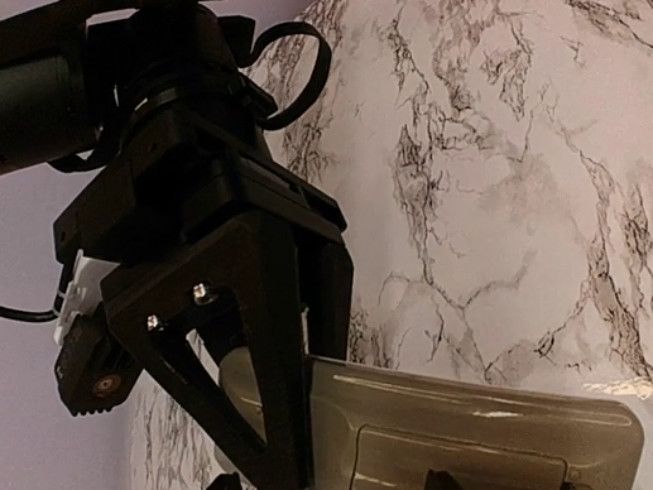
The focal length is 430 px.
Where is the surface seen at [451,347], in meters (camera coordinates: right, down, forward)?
(0.076, 0.061, 0.244)

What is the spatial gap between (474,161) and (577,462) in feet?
0.730

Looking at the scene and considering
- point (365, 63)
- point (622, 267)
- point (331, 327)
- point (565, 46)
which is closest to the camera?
point (331, 327)

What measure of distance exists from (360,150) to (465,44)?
0.127 meters

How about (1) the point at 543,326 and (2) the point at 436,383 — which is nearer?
(2) the point at 436,383

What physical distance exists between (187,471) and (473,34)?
51.7cm

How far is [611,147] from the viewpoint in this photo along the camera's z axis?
0.203 m

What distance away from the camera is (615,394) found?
0.167 meters

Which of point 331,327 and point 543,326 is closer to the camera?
point 331,327

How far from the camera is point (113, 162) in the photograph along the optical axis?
0.109 metres

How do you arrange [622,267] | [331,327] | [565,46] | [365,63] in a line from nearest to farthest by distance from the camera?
[331,327] → [622,267] → [565,46] → [365,63]

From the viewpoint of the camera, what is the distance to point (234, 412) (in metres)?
0.121

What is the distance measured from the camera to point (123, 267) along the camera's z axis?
125mm

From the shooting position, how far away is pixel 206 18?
16.7cm

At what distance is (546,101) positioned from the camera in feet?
0.797

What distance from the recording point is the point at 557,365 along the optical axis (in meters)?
0.194

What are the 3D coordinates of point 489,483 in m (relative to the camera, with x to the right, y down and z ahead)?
(0.042, 0.060, 0.091)

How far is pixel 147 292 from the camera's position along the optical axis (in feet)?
0.386

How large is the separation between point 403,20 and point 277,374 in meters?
0.377

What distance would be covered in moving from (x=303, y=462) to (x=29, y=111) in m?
0.162

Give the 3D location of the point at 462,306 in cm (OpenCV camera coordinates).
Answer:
(8.3, 3.7, 24.8)

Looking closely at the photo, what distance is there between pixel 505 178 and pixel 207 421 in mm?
221
